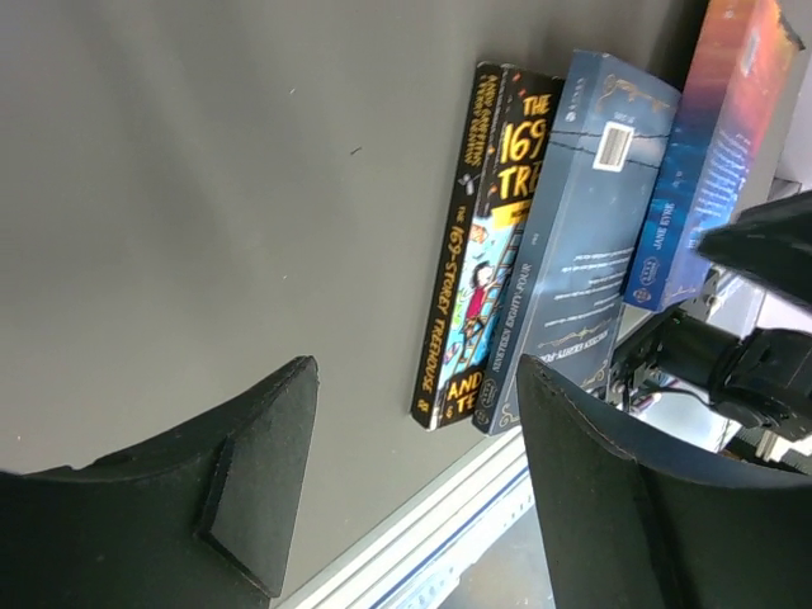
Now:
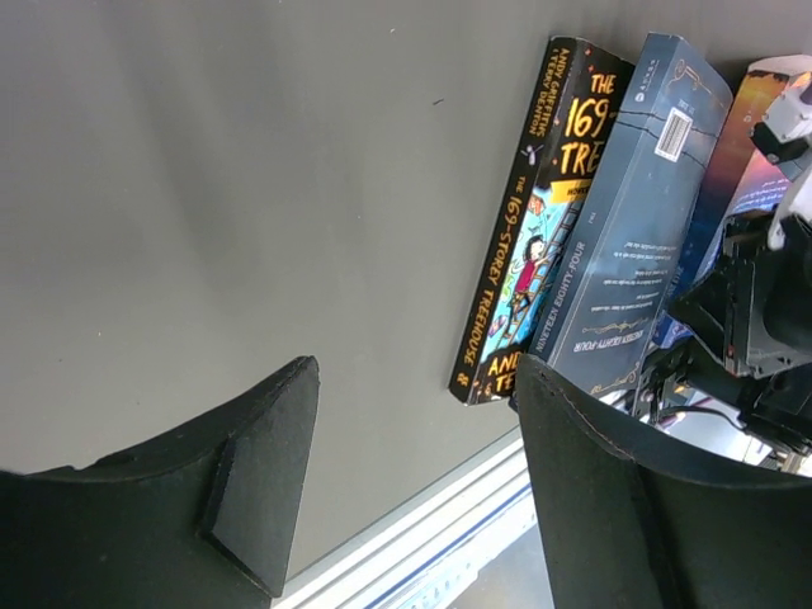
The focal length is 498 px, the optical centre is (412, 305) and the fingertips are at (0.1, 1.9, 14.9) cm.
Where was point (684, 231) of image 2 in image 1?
[640, 231]
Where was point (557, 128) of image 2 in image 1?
[492, 157]
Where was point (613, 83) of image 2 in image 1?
[548, 102]
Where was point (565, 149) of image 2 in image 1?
[503, 175]
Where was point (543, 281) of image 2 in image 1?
[495, 303]
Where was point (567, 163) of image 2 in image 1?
[507, 187]
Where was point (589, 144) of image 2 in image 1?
[529, 165]
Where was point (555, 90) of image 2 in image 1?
[486, 118]
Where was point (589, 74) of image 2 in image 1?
[520, 98]
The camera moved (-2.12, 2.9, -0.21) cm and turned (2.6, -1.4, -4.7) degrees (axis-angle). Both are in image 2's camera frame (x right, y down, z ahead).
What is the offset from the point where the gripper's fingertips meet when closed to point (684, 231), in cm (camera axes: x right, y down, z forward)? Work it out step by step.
Match in image 1: (640, 231)
Lens distortion: small
Corrected for the turn = (640, 231) rotated by (-2.6, 1.4, 4.7) degrees = (658, 273)
Parallax in y = 273 − 231 = 42 px
Pixels from centre = 273 − 305 = -32 px
Depth = (focal length × move down − pixels from centre × move ahead) ÷ parallax = (498 × 2.9 − (-32) × (-0.21)) ÷ 42 = (1444.2 − 6.72) ÷ 42 = 1437.48 ÷ 42 = 34.2 cm
Right of the camera ≈ 18.9 cm
Down from the camera ≈ -5.1 cm
From the fingertips = (right, down, depth) − fingertips = (18.9, -5.1, 34.2) − (0.1, 1.9, 14.9) = (18.8, -7.0, 19.3) cm
Would the fingertips close on that exact spot? no
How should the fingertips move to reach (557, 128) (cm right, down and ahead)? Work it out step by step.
Match in image 1: (492, 157)
Lens distortion: small
Corrected for the turn = (492, 157) rotated by (-2.6, 1.4, 4.7) degrees = (514, 188)
Parallax in y = 188 − 128 = 60 px
Pixels from centre = 188 − 305 = -117 px
Depth = (focal length × move down − pixels from centre × move ahead) ÷ parallax = (498 × 2.9 − (-117) × (-0.21)) ÷ 60 = (1444.2 − 24.57) ÷ 60 = 1419.63 ÷ 60 = 23.7 cm
Right of the camera = (x − centre x) × depth ÷ focal length = (557 − 412) × 23.7 ÷ 498 = 6.9 cm
Down from the camera = (y − centre y) × depth ÷ focal length = (128 − 305) × 23.7 ÷ 498 = -8.4 cm
From the fingertips = (right, down, depth) − fingertips = (6.9, -8.4, 23.7) − (0.1, 1.9, 14.9) = (6.8, -10.3, 8.8) cm
Would the fingertips close on that exact spot? no
